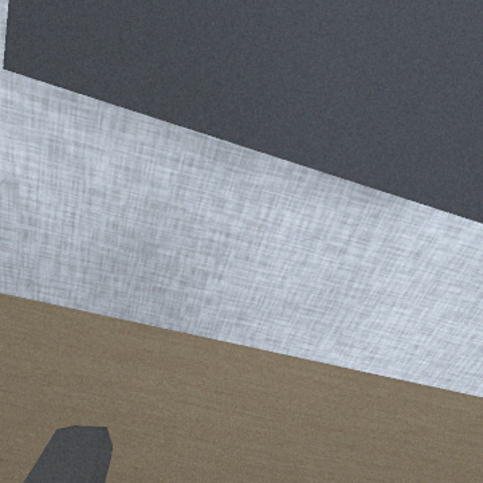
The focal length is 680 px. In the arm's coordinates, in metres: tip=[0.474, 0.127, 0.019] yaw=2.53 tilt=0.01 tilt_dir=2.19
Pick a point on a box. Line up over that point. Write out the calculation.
Box: at (357, 82)
Going straight down, the gripper lands at: (312, 96)
Gap right in the picture ≈ 0.012 m
Gap up in the picture ≈ 0.005 m
Picture right, in the arm's axes = (cos(yaw), sin(yaw)) = (cos(2.53), sin(2.53)) = (-0.819, 0.574)
Picture up, in the arm's axes = (-sin(yaw), cos(yaw)) = (-0.574, -0.819)
Move = gap right · picture right + gap up · picture up = 0.012 · (-0.819, 0.574) + 0.005 · (-0.574, -0.819) = (-0.013, 0.003) m
Target = tip + move = (0.474, 0.127) + (-0.013, 0.003) = (0.461, 0.130) m
Length of the move = √((-0.013)² + 0.003²) = 0.013 m
Lined up to begin with (within 0.02 m)? 0.013 < 0.02, so yes
